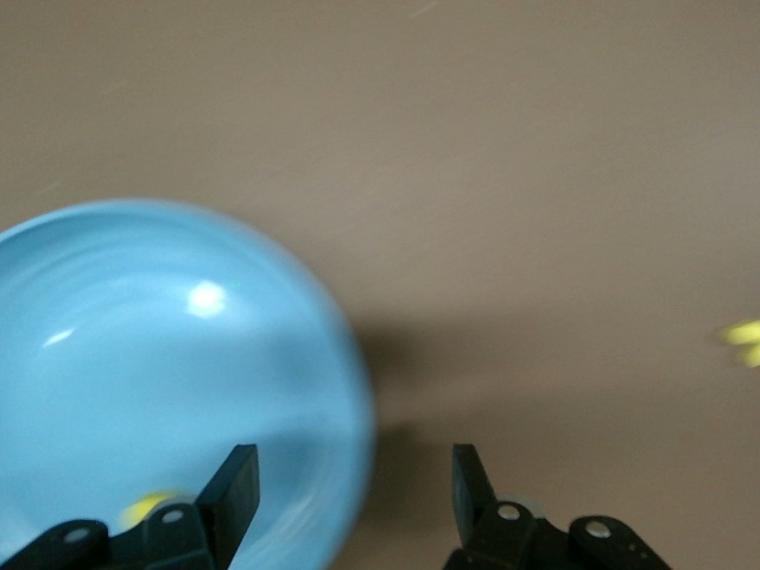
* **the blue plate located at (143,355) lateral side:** Left.
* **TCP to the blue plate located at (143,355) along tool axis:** 1.9 in.
